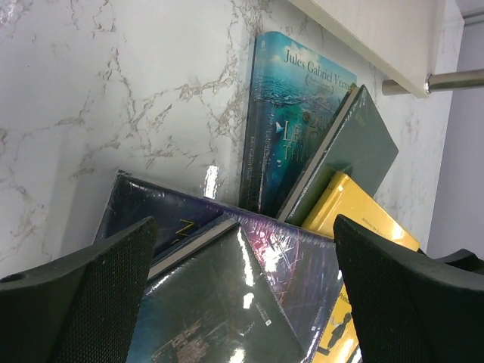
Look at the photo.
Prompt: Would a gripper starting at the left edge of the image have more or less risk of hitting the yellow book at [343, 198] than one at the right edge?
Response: less

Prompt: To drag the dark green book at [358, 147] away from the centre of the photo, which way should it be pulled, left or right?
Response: right

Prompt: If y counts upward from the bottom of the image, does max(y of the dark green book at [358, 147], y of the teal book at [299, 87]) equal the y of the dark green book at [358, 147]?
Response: no

